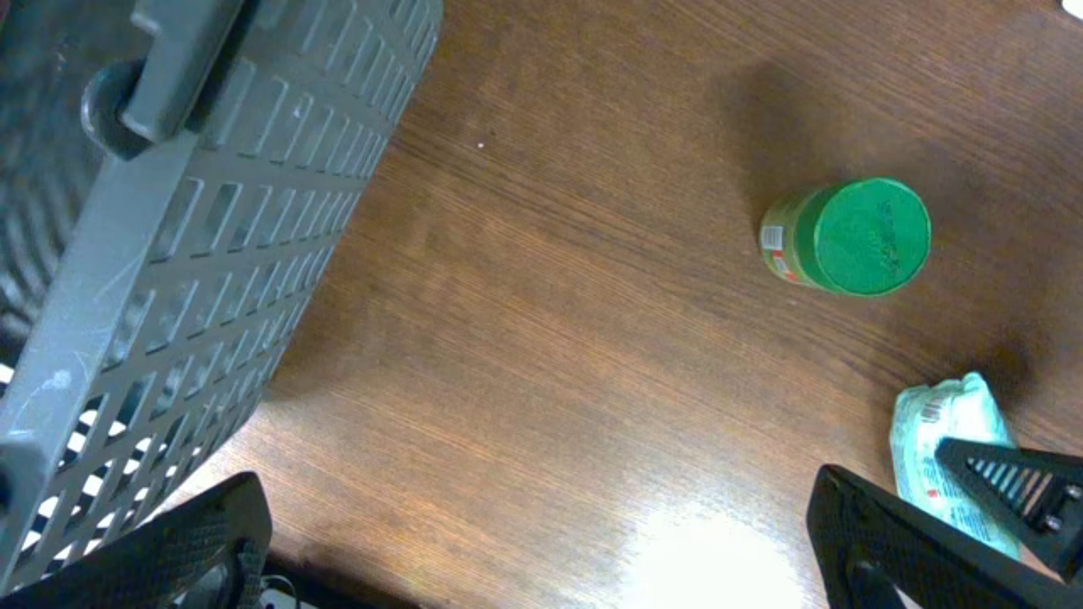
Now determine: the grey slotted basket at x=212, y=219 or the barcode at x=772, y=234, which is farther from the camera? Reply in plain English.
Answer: Between the barcode at x=772, y=234 and the grey slotted basket at x=212, y=219, the one that lies farther from the camera is the barcode.
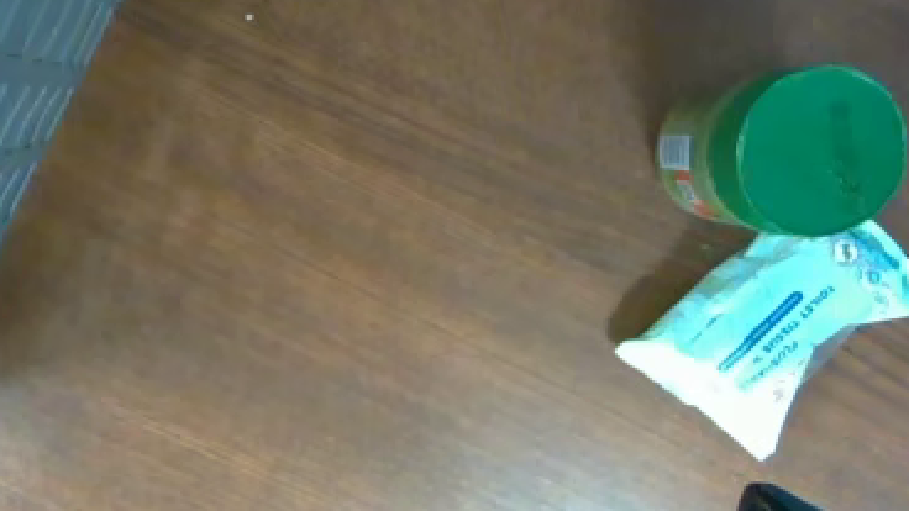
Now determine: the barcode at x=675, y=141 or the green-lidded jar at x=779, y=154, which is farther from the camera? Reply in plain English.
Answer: Between the green-lidded jar at x=779, y=154 and the barcode at x=675, y=141, the one that lies farther from the camera is the barcode.
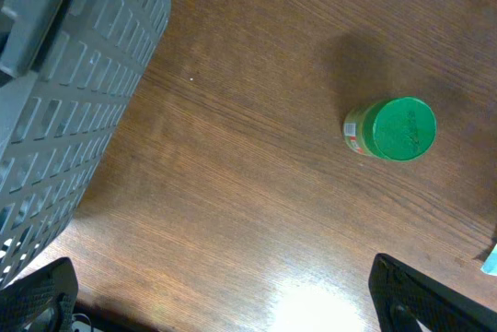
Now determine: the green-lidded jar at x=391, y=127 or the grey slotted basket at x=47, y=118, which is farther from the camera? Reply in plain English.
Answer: Between the grey slotted basket at x=47, y=118 and the green-lidded jar at x=391, y=127, the one that lies farther from the camera is the green-lidded jar.
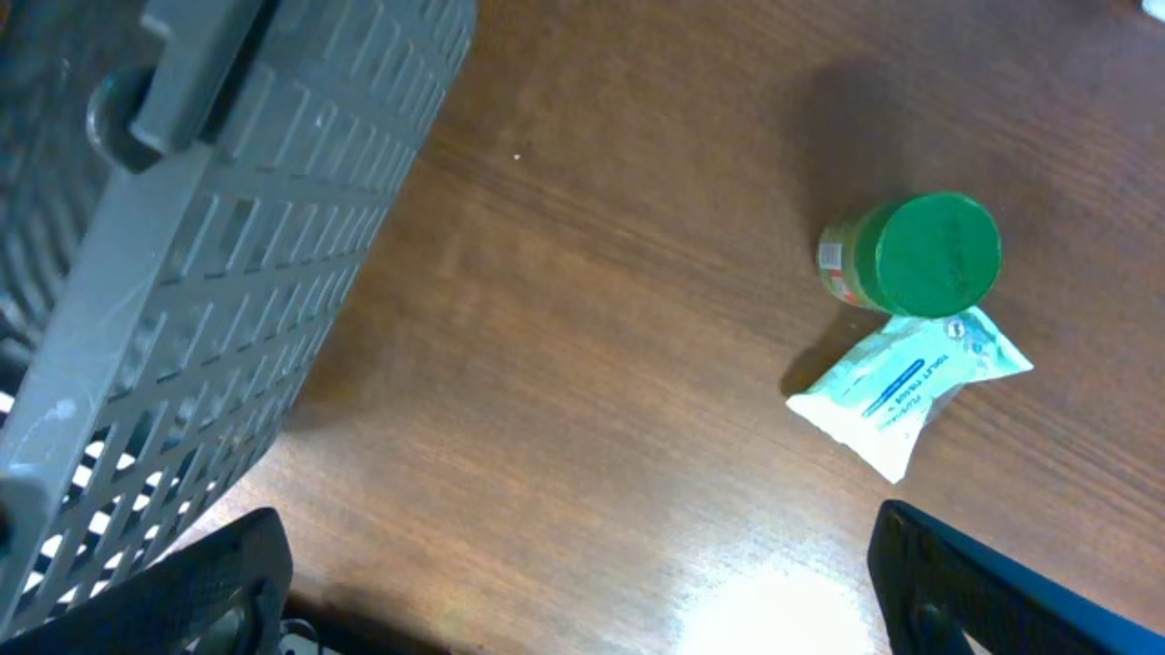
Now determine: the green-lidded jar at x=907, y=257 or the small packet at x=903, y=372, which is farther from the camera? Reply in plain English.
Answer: Between the small packet at x=903, y=372 and the green-lidded jar at x=907, y=257, the one that lies farther from the camera is the small packet.
